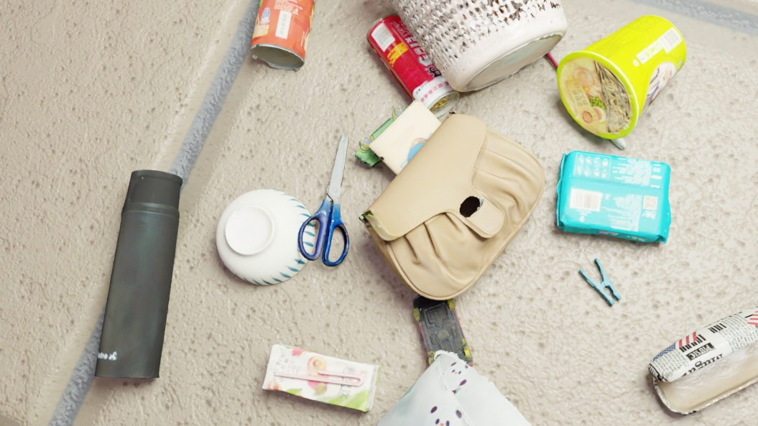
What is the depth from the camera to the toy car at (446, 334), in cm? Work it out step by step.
Edges: (415, 298), (472, 363)
Real size across the view ~ 9.8 cm
Size in the image = sqrt((472 - 415)**2 + (363 - 298)**2) = 86 px
Focal length ~ 660 px
Distance = focal length * real size / size in the image = 660 * 9.8 / 86 = 75.2 cm
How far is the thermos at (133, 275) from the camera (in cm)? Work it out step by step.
Edges: (155, 170), (125, 378)
Real size across the view ~ 25.4 cm
Size in the image = sqrt((155 - 125)**2 + (378 - 170)**2) = 210 px
Distance = focal length * real size / size in the image = 660 * 25.4 / 210 = 79.8 cm
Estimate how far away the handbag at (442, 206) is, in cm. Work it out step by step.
Edges: (518, 143), (400, 279)
Real size across the view ~ 20.0 cm
Size in the image = sqrt((518 - 400)**2 + (279 - 143)**2) = 180 px
Distance = focal length * real size / size in the image = 660 * 20.0 / 180 = 73.3 cm
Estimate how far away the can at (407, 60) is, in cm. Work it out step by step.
Edges: (376, 22), (448, 113)
Real size across the view ~ 14.3 cm
Size in the image = sqrt((448 - 376)**2 + (113 - 22)**2) = 116 px
Distance = focal length * real size / size in the image = 660 * 14.3 / 116 = 81.4 cm
